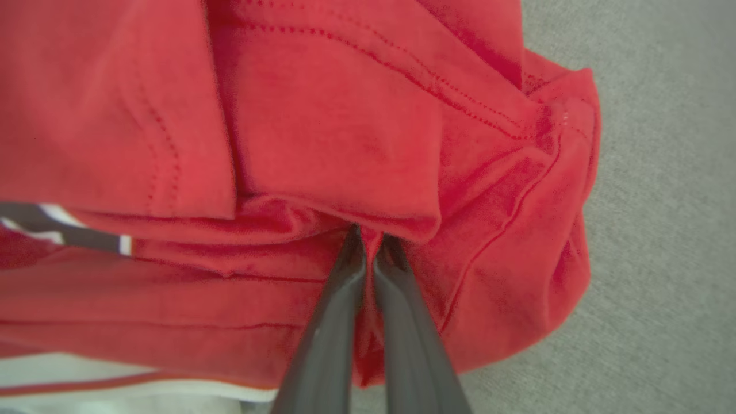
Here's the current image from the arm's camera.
The surface at (478, 77) lies at roughly 9.6cm from the camera.
The surface at (521, 260) lies at roughly 9.0cm from the camera.
The surface at (594, 373) lies at roughly 9.9cm from the camera.
The surface at (617, 84) lies at roughly 12.1cm from the camera.
The surface at (368, 167) lies at roughly 7.6cm from the camera.
The surface at (142, 272) lies at roughly 8.2cm from the camera.
